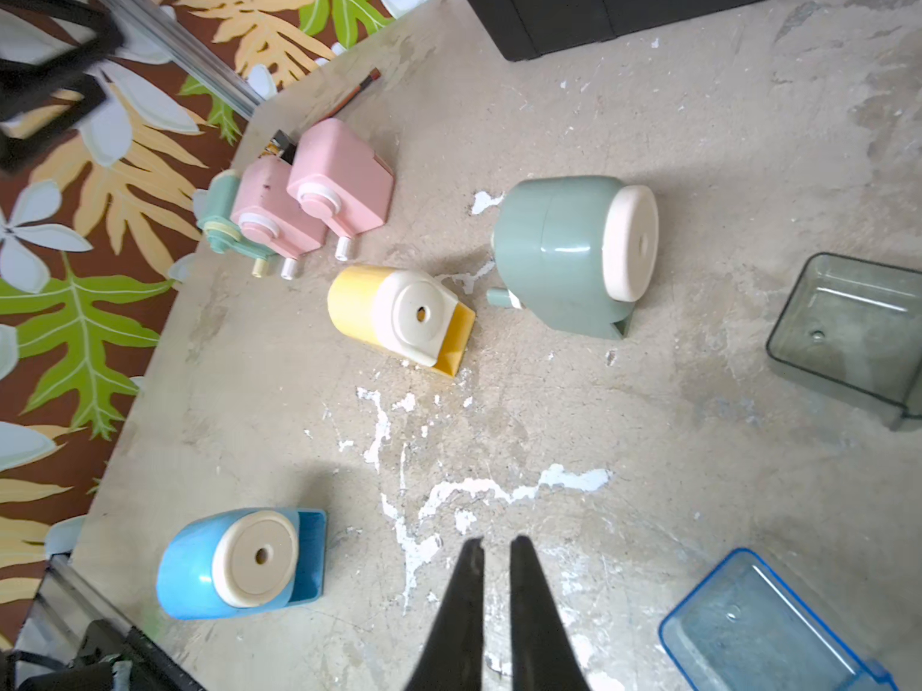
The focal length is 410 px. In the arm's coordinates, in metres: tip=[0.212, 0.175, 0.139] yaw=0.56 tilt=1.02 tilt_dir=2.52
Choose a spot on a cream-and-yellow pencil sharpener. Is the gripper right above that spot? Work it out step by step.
Cream-and-yellow pencil sharpener: at (388, 307)
Spot straight below the gripper: (634, 549)
Error right in the image ≈ -0.096 m
Error up in the image ≈ 0.110 m
Image right, in the arm's axes = (cos(yaw), sin(yaw)) = (cos(0.56), sin(0.56)) = (0.847, 0.531)
Image up, in the arm's axes = (-sin(yaw), cos(yaw)) = (-0.531, 0.847)
Move = error right * image right + error up * image up = -0.096 * (0.847, 0.531) + 0.110 * (-0.531, 0.847) = (-0.140, 0.042) m
New position = tip + move = (0.212, 0.175) + (-0.140, 0.042) = (0.072, 0.217) m
Length of the move = sqrt((-0.140)^2 + 0.042^2) = 0.146 m
Lined up (within 0.02 m)? 0.146 >= 0.02, so no
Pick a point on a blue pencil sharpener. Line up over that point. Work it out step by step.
Blue pencil sharpener: at (240, 564)
Spot straight below the gripper: (634, 549)
Error right in the image ≈ -0.206 m
Error up in the image ≈ -0.011 m
Image right, in the arm's axes = (cos(yaw), sin(yaw)) = (cos(0.56), sin(0.56)) = (0.847, 0.531)
Image up, in the arm's axes = (-sin(yaw), cos(yaw)) = (-0.531, 0.847)
Move = error right * image right + error up * image up = -0.206 * (0.847, 0.531) + (-0.011) * (-0.531, 0.847) = (-0.169, -0.119) m
New position = tip + move = (0.212, 0.175) + (-0.169, -0.119) = (0.043, 0.056) m
Length of the move = sqrt((-0.169)^2 + (-0.119)^2) = 0.207 m
Lined up to begin with (within 0.02 m)? 0.207 >= 0.02, so no
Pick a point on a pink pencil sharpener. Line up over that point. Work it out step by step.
Pink pencil sharpener: at (340, 187)
Spot straight below the gripper: (634, 549)
Error right in the image ≈ -0.198 m
Error up in the image ≈ 0.257 m
Image right, in the arm's axes = (cos(yaw), sin(yaw)) = (cos(0.56), sin(0.56)) = (0.847, 0.531)
Image up, in the arm's axes = (-sin(yaw), cos(yaw)) = (-0.531, 0.847)
Move = error right * image right + error up * image up = -0.198 * (0.847, 0.531) + 0.257 * (-0.531, 0.847) = (-0.304, 0.113) m
New position = tip + move = (0.212, 0.175) + (-0.304, 0.113) = (-0.092, 0.288) m
Length of the move = sqrt((-0.304)^2 + 0.113^2) = 0.324 m
Lined up to begin with (within 0.02 m)? 0.324 >= 0.02, so no
